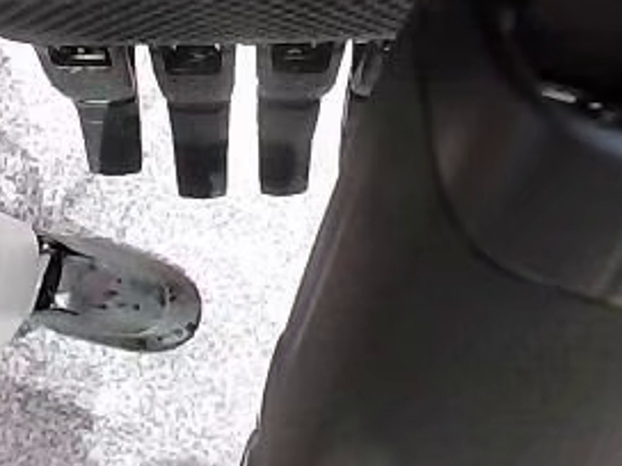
additional distance pixel x=321, y=67 beyond pixel x=611, y=62 = 7.2 cm
pixel x=291, y=177–pixel x=346, y=373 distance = 12.8 cm
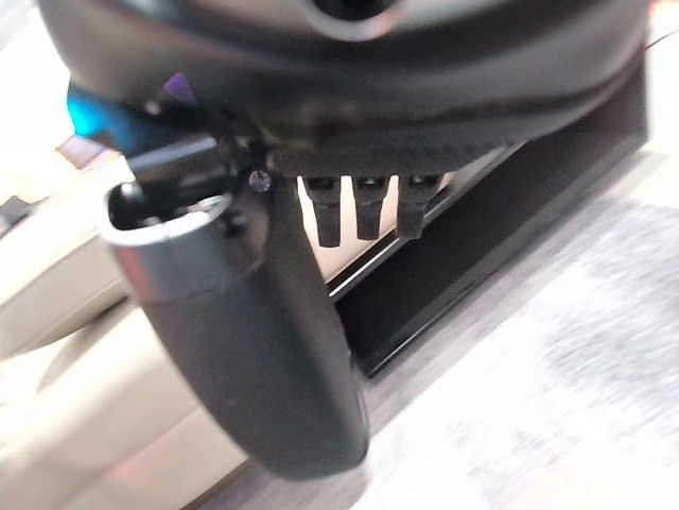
pixel x=488, y=112–pixel x=122, y=238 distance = 6.6 cm
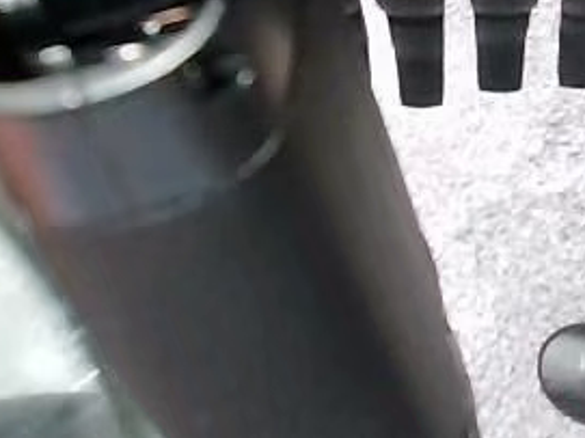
pixel x=162, y=300–pixel x=378, y=361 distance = 2.7 cm
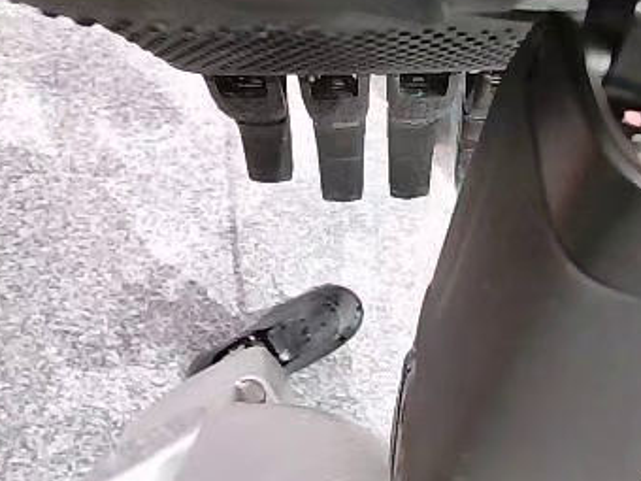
pixel x=19, y=210–pixel x=376, y=376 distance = 38.5 cm
